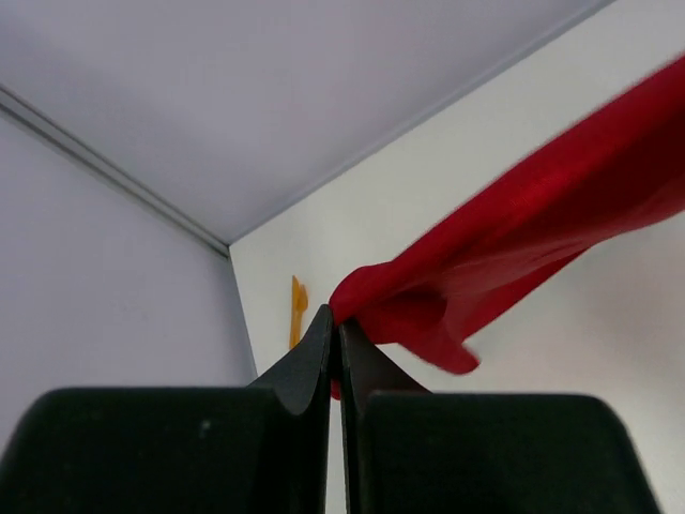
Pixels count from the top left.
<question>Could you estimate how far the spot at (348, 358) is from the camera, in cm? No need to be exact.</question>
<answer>Its depth is about 9cm.</answer>
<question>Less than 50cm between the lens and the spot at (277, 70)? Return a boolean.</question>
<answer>false</answer>
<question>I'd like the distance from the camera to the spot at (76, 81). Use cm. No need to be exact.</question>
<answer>It's roughly 60cm from the lens.</answer>
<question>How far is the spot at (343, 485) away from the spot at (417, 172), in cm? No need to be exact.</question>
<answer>75cm or so.</answer>
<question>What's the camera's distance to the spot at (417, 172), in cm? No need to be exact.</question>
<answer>It's 77cm away.</answer>
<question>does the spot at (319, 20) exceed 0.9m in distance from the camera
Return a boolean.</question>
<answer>false</answer>
